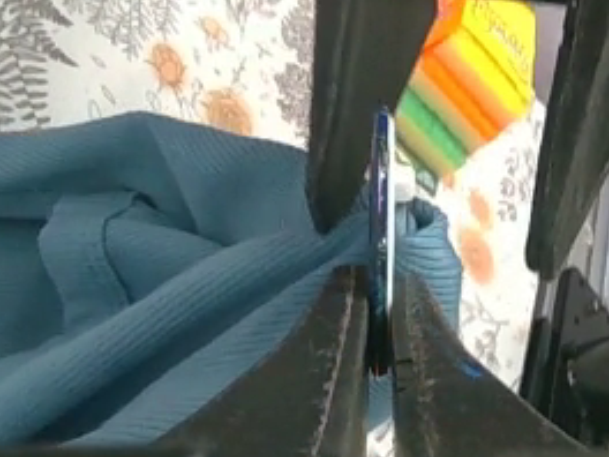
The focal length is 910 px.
Q1. Please tell me the depth of the surface at column 271, row 17 as seen from the camera. A rough figure will do. Write numbers in words.
A1. forty-nine centimetres

Q2. Is the surface at column 148, row 280 less than 20 centimetres away from where the picture was taken? (yes/no)
A2. no

Q3. Could you estimate how far the surface at column 107, row 171 is from the camera? A rough figure will do. Write numbers in words.
A3. twenty-seven centimetres

Q4. How far from the camera would you say the surface at column 204, row 162 is? A rough figure will do. Write numbers in words.
A4. twenty-four centimetres

Q5. Pick the nearer of the surface at column 243, row 266 and the surface at column 607, row 141.
A5. the surface at column 607, row 141

Q6. What depth would a depth sensor at the camera report for the surface at column 222, row 234? A rough figure will do. Write numbers in words.
A6. twenty-five centimetres

